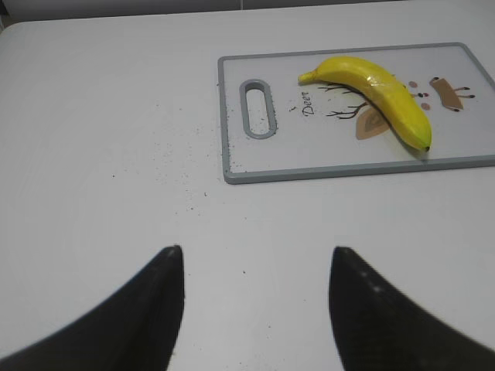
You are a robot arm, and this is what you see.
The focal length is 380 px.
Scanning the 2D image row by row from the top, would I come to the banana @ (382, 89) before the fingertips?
Yes.
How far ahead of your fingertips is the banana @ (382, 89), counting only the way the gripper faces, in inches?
13.9 in from the fingertips.
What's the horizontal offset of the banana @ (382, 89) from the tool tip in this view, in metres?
My estimate is 0.151 m to the right.
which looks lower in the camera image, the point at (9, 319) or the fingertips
The point at (9, 319) is lower in the camera image.
